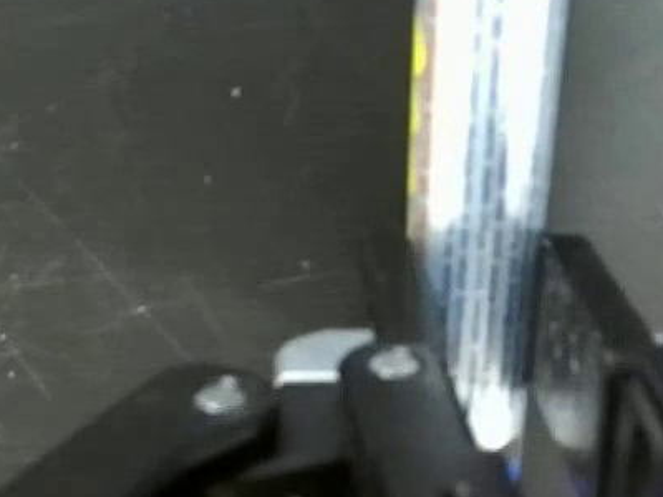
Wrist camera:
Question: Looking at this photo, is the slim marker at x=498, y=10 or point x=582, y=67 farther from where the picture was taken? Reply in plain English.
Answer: In this photo, of the slim marker at x=498, y=10 and point x=582, y=67, the more distant one is point x=582, y=67.

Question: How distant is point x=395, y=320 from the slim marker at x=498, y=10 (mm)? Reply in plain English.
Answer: The actual distance between the slim marker at x=498, y=10 and point x=395, y=320 is close to 40 millimetres.

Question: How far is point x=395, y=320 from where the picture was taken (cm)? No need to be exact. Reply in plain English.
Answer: The distance between the lens and point x=395, y=320 is 14 centimetres.

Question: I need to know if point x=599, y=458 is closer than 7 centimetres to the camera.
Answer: No.

